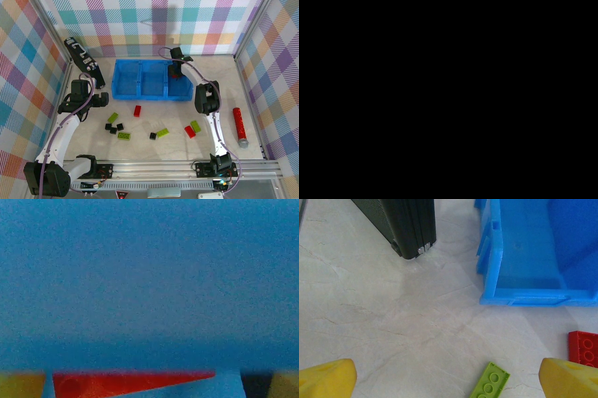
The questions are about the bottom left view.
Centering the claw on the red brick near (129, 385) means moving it 0.5 cm to the left and 1.2 cm down.
